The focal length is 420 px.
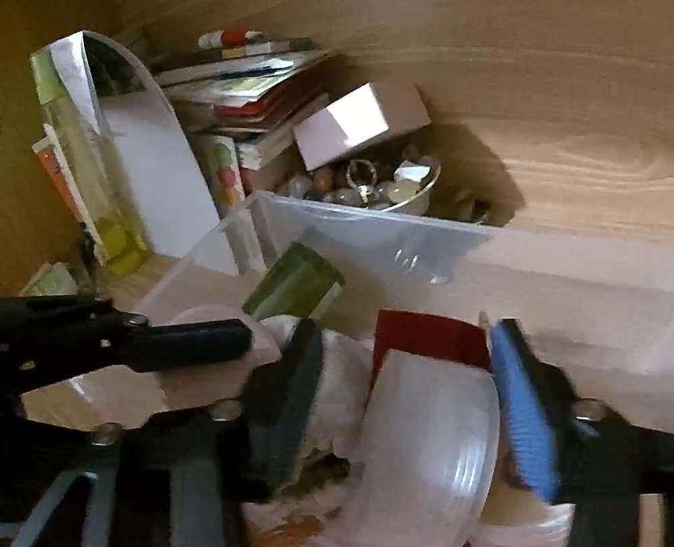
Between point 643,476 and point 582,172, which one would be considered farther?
point 582,172

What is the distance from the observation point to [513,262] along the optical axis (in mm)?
195

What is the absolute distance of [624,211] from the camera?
265 mm

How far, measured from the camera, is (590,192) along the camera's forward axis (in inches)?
10.70

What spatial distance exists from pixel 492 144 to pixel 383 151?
8.5cm

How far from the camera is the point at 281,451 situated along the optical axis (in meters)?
0.08

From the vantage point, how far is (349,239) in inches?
9.48

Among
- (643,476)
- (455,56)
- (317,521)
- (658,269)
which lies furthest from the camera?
(455,56)

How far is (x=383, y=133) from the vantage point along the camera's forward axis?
0.816ft

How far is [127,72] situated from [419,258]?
0.22 meters

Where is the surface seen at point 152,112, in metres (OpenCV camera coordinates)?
(-0.129, -0.104, 0.249)

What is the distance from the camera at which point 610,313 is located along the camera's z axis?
0.610 ft

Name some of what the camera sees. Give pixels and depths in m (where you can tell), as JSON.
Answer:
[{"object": "storage bin", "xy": [547, 251], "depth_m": 0.180}, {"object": "white tub", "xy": [432, 447]}, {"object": "table", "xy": [649, 163], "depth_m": 0.232}]

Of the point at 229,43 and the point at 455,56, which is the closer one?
the point at 455,56

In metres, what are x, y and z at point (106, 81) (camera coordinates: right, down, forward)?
(-0.182, -0.136, 0.258)

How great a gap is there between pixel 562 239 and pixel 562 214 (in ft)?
0.48

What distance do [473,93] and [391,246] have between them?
5.50 inches

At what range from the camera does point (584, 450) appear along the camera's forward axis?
0.06 m
